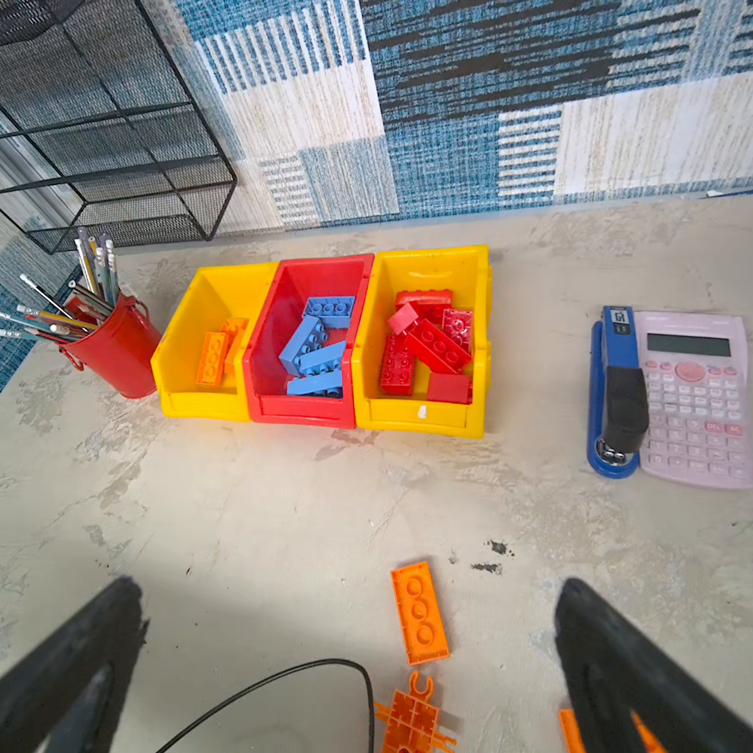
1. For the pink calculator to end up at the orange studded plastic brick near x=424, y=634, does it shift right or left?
left
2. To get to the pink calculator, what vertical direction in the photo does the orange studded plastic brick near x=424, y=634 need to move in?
up
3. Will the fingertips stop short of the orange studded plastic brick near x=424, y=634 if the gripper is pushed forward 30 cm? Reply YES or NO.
NO
